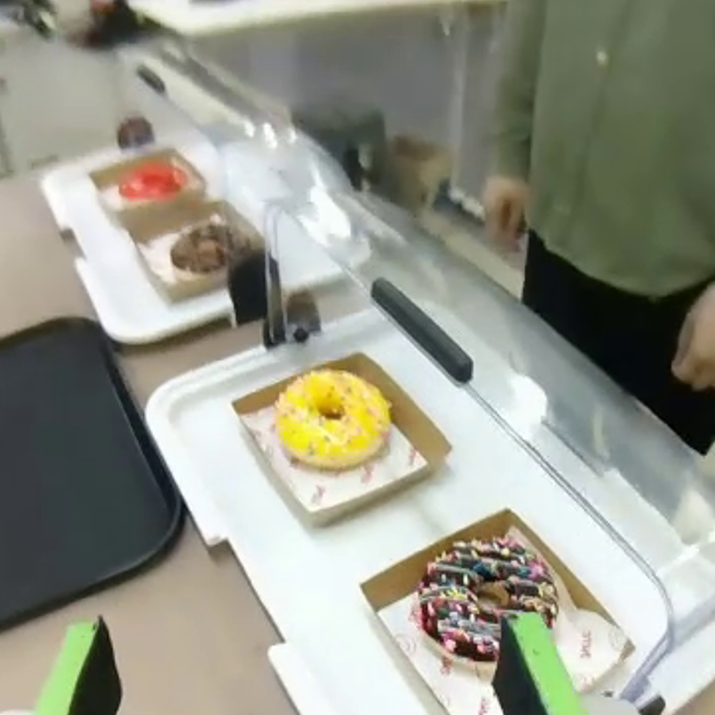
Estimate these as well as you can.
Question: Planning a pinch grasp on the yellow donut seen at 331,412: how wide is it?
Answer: 0.086 m.

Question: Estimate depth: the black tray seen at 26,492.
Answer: 0.558 m.

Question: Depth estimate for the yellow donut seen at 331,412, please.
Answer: 0.574 m.

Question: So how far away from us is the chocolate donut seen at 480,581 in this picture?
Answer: 0.462 m.

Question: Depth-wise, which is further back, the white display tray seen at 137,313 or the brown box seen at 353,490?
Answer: The white display tray.

